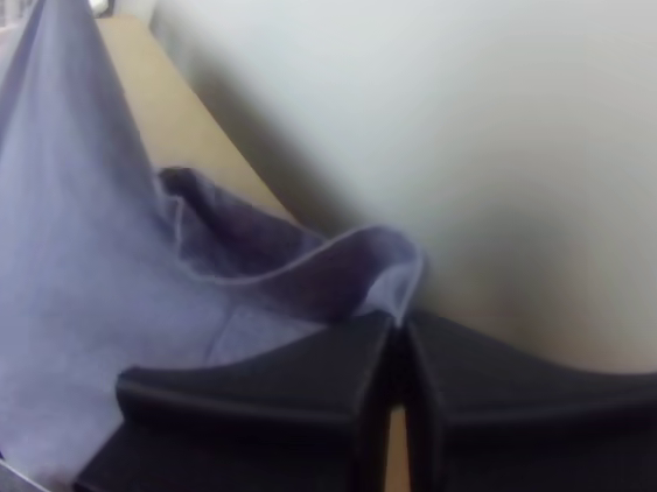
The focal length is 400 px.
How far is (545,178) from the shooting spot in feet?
1.446

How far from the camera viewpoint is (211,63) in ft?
2.813

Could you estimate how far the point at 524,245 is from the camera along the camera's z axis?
1.626 ft

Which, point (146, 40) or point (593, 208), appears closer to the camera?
point (593, 208)

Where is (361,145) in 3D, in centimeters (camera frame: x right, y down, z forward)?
(5.0, -16.2, 62.9)

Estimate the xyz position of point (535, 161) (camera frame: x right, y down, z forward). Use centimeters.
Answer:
(25.4, -10.4, 44.2)

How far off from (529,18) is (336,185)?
425mm

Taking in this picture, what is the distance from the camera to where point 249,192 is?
0.515 metres

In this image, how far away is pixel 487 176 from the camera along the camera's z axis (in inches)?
19.55

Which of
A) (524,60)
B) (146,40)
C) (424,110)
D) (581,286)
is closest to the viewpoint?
(524,60)

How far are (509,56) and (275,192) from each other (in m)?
0.548

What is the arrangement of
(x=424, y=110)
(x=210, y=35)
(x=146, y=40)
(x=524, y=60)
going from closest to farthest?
(x=524, y=60) < (x=424, y=110) < (x=146, y=40) < (x=210, y=35)

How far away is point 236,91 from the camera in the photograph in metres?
0.820

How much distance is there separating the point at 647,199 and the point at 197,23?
1.006 metres

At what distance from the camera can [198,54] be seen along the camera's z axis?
2.907ft

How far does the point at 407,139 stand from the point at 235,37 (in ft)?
1.567

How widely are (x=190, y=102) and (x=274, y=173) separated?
275 mm

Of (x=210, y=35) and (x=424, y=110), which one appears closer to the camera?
(x=424, y=110)

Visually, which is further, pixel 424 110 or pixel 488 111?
pixel 424 110

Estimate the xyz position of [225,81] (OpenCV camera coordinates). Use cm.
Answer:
(-24.4, -36.3, 83.5)

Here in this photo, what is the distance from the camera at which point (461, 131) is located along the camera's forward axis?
19.56 inches

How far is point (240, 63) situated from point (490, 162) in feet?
1.867

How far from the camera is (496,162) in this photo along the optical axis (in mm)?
479
